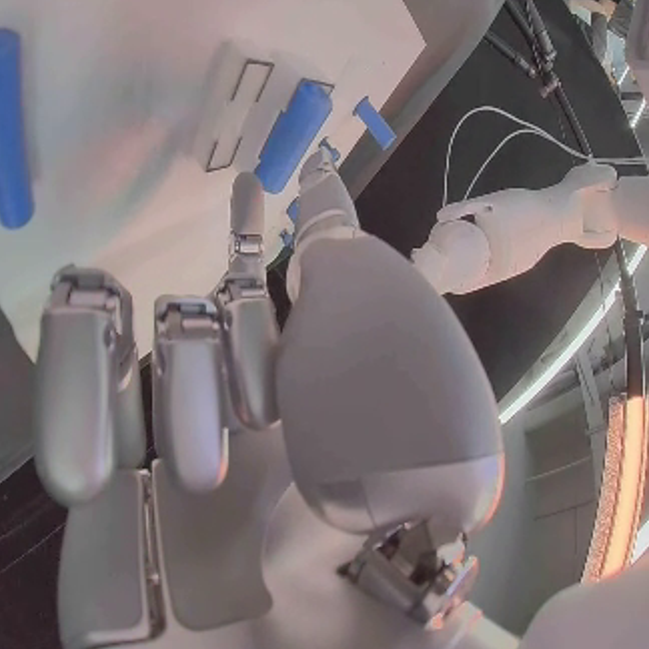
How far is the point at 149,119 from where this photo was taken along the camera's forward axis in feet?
0.260

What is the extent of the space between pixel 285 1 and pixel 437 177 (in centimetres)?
63.0

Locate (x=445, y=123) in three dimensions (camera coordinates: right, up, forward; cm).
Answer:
(31.2, 38.0, 55.4)

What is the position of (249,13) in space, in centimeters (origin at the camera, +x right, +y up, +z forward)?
(-2.8, 9.9, 7.4)

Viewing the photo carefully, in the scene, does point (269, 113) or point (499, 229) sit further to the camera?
point (499, 229)

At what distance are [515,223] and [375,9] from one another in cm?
31.7

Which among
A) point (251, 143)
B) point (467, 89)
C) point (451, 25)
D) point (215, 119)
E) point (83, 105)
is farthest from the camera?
point (467, 89)

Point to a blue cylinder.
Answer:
(1, 127)

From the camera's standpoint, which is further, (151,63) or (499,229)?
(499,229)

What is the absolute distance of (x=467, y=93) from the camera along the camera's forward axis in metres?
0.510

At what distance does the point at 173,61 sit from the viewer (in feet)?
0.222

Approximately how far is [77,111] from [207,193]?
107 millimetres

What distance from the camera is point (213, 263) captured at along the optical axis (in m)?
0.262

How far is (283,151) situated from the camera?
5.43 inches

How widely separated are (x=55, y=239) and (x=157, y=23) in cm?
8.7

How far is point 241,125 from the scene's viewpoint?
0.113 metres

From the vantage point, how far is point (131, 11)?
4.2 centimetres

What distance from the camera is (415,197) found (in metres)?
0.641
